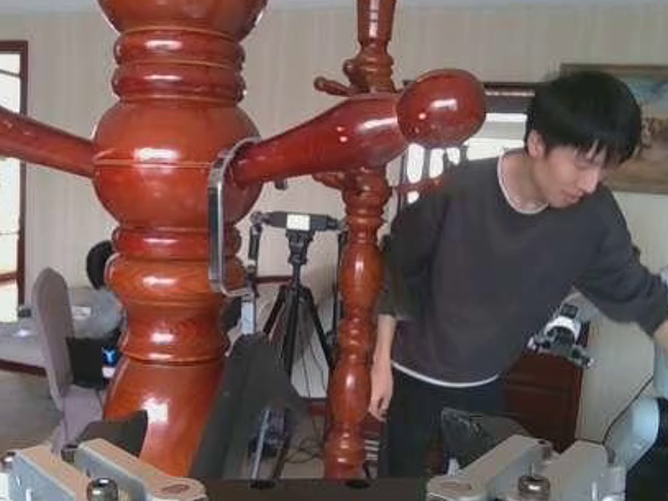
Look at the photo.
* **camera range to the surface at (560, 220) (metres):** 1.5
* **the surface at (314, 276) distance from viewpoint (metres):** 3.3
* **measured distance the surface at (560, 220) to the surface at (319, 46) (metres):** 2.5
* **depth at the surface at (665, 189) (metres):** 3.4
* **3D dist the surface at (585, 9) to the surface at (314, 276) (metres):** 1.9
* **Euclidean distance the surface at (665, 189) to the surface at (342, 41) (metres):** 1.8
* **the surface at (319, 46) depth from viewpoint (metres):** 3.6
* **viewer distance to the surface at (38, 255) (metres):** 4.0
